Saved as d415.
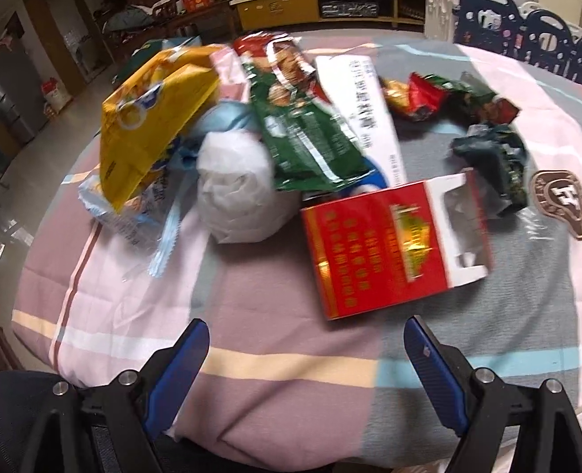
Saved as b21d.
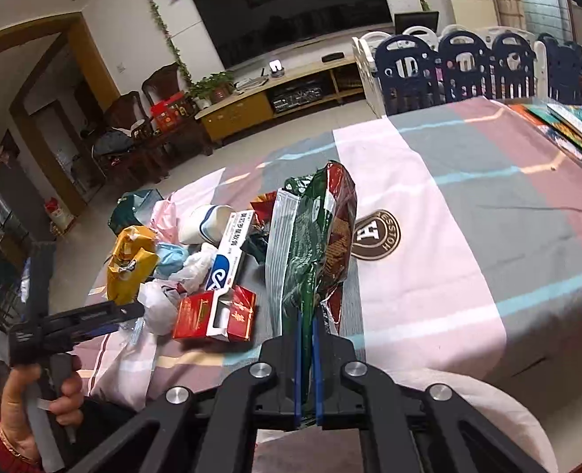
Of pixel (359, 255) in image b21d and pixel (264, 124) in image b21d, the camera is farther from pixel (264, 124) in image b21d.
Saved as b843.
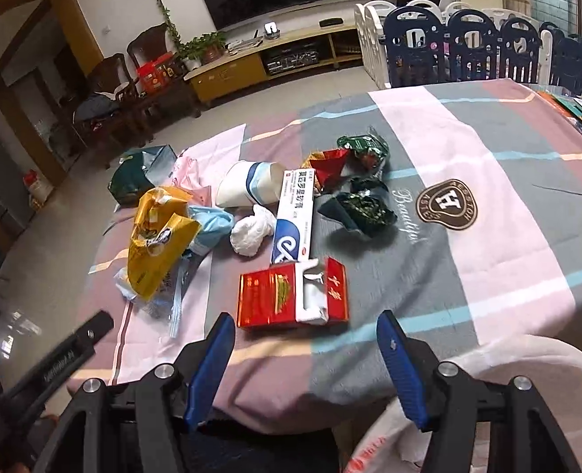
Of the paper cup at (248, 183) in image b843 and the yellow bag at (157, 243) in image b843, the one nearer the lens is the yellow bag.
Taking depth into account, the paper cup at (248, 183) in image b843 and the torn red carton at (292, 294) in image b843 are 0.17 m apart.
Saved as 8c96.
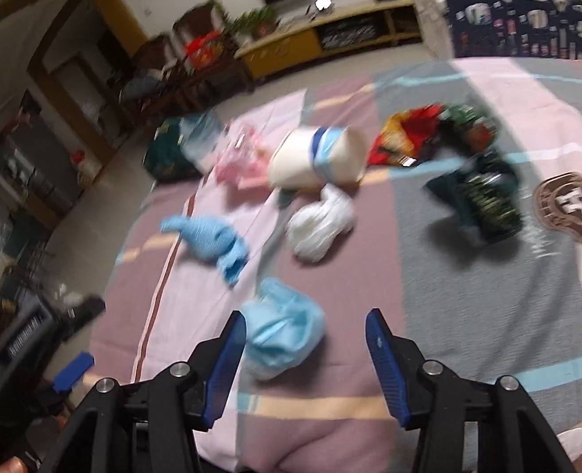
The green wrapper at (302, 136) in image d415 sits 0.14 m from the camera.
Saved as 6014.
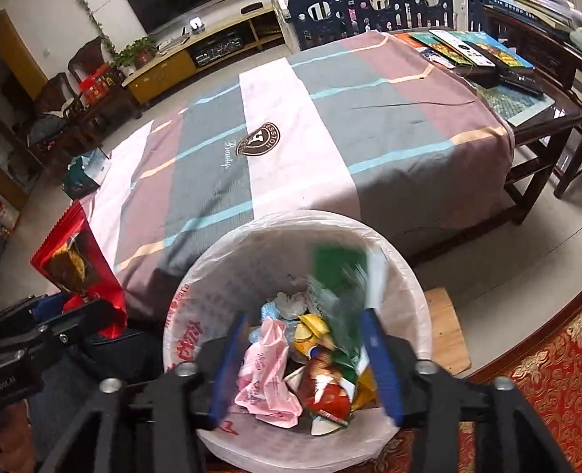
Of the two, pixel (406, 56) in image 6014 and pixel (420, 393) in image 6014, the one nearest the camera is pixel (420, 393) in image 6014.
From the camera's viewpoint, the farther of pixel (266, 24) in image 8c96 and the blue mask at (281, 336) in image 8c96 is pixel (266, 24) in image 8c96.
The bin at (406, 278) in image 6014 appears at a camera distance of 0.23 m.
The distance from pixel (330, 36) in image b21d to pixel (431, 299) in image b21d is 2.66 m.
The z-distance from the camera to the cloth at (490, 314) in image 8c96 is 0.14 m.
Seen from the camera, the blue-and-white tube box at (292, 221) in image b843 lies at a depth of 0.30 m.
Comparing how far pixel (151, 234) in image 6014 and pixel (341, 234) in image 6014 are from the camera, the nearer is pixel (341, 234) in image 6014.
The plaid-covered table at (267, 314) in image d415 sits 0.15 m from the camera.
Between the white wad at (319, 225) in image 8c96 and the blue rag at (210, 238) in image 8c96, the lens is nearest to the white wad.
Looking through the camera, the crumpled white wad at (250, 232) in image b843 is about 0.31 m away.
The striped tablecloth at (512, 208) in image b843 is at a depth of 0.25 m.
